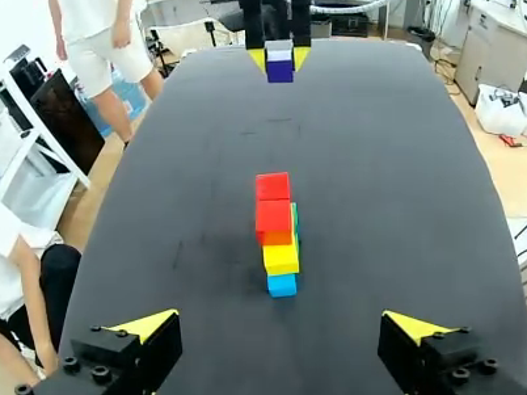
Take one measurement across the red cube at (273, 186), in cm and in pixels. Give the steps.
Physical size ≈ 3.0 cm
Edges: (256, 186), (289, 186)
Size in pixels = 289 - 256 = 33 px
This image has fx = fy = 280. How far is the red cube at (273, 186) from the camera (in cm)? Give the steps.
Distance from the camera = focal length · physical size / size in pixels = 280 · 3.0 / 33 = 25.5 cm
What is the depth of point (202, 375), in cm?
27.1
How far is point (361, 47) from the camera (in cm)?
62.3
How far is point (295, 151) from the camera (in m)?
0.43
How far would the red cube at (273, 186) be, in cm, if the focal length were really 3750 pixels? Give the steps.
Distance from the camera = focal length · physical size / size in pixels = 3750 · 3.0 / 33 = 340.9 cm
